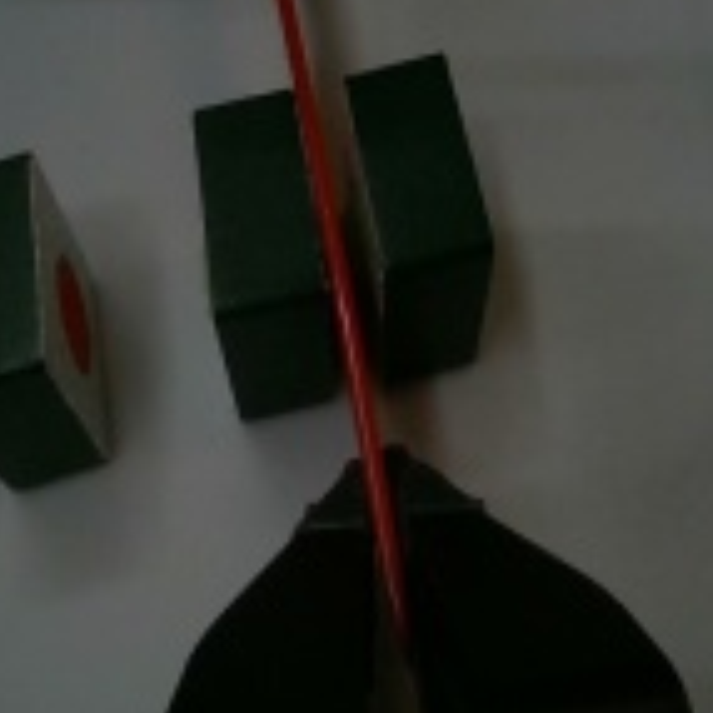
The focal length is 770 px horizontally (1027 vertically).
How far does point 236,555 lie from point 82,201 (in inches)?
2.59

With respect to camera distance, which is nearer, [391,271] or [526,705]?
[526,705]

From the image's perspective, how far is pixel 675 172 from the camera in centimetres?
15.4

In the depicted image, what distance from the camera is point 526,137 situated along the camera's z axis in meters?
0.158

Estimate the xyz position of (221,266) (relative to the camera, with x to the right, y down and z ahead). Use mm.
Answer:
(-21, -10, 118)

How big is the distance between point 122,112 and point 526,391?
95mm

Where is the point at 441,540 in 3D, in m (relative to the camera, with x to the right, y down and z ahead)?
(0.012, 0.019, 0.106)

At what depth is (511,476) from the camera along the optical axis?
0.136m

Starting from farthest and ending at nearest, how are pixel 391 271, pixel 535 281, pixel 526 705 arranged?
pixel 535 281 > pixel 391 271 > pixel 526 705

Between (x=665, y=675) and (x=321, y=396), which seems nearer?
(x=665, y=675)

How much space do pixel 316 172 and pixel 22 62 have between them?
8.6 centimetres

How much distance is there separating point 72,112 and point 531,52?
3.88 inches

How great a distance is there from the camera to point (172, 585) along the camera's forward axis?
133 millimetres

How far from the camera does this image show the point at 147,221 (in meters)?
0.156

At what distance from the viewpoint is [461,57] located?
16.6cm

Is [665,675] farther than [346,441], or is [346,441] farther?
[346,441]

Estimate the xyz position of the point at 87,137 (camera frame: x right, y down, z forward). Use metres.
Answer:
(-0.057, -0.035, 0.163)

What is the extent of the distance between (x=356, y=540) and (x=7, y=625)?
6.6 cm

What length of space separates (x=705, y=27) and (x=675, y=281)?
0.049 m

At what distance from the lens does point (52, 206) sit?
0.129 metres

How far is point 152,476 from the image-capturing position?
0.139m

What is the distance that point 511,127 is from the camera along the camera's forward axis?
15.9 centimetres

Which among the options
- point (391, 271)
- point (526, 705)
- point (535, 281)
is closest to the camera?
point (526, 705)
